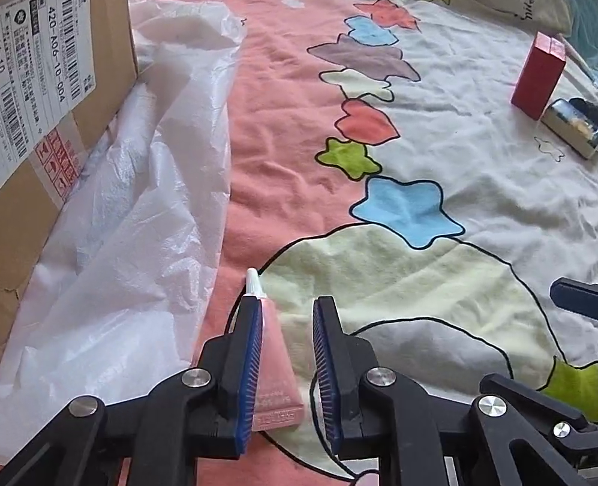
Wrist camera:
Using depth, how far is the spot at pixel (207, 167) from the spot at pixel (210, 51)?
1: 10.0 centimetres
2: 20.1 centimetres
1
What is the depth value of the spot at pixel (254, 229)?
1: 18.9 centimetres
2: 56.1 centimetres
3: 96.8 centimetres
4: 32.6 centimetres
1
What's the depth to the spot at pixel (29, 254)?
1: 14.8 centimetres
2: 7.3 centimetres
1
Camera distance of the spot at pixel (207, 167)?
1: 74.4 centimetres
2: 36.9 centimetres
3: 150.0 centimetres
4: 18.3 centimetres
4
